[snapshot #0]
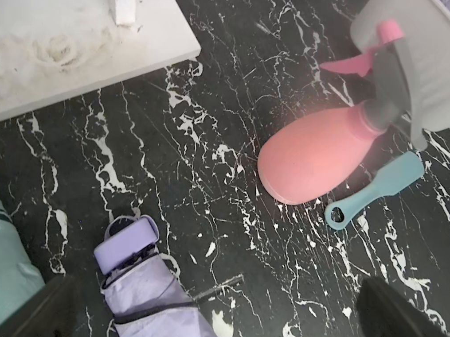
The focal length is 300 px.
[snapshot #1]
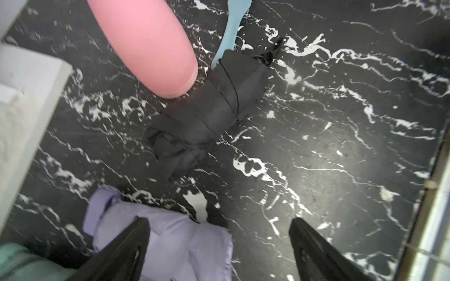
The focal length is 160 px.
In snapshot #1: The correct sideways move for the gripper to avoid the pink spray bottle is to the right.
